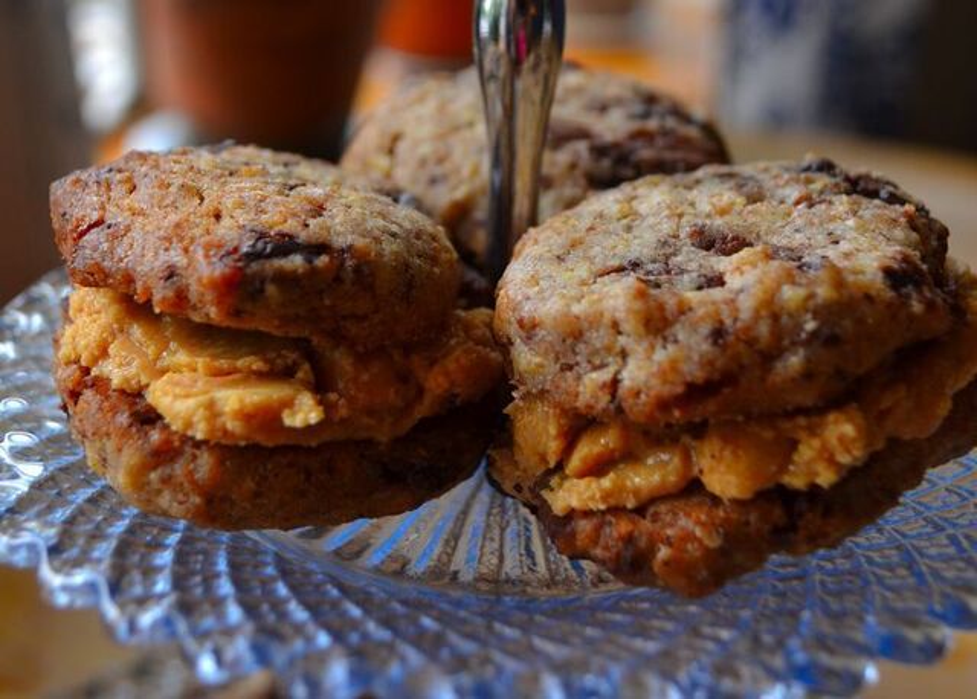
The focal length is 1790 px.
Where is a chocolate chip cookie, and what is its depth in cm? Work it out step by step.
Location: (266, 339)
Endpoints: (61, 251), (492, 434)
Span in pixels = √((492 − 61)² + (434 − 251)²) = 468 px
True span ≈ 6.4 cm
Depth = focal length × true span ÷ span in pixels = 1790 × 6.4 ÷ 468 = 24.5 cm
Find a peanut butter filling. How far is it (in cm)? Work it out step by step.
Location: (275, 374)
Endpoints: (58, 356), (486, 392)
Span in pixels = √((486 − 58)² + (392 − 356)²) = 430 px
True span ≈ 5.8 cm
Depth = focal length × true span ÷ span in pixels = 1790 × 5.8 ÷ 430 = 24.1 cm
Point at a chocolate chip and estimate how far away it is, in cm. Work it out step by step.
Location: (280, 248)
Endpoints: (243, 246), (332, 249)
Span in pixels = √((332 − 243)² + (249 − 246)²) = 89 px
True span ≈ 1.2 cm
Depth = focal length × true span ÷ span in pixels = 1790 × 1.2 ÷ 89 = 24.1 cm
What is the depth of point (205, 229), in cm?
24.1
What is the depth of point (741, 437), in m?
0.229
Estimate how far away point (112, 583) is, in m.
0.230
